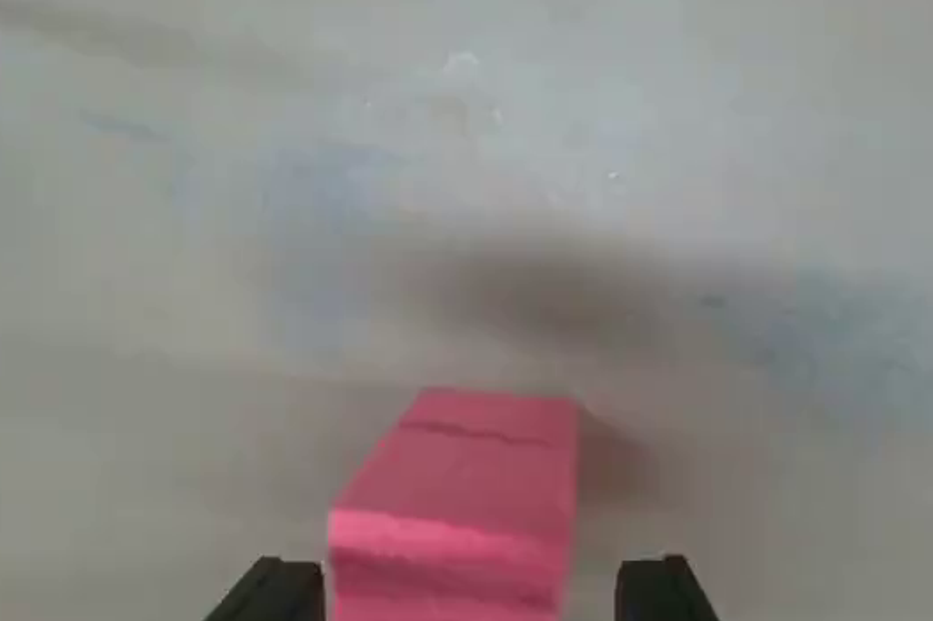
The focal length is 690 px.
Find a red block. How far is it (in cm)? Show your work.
Location: (451, 526)
Endpoints: (329, 550), (565, 576)
Span in pixels = sqrt((565 - 329)**2 + (576 - 550)**2) = 237 px
True span ~ 5.5 cm
Distance = focal length * true span / span in pixels = 690 * 5.5 / 237 = 16.0 cm
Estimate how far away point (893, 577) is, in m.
0.287
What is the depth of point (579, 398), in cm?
27.8
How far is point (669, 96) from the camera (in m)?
0.251
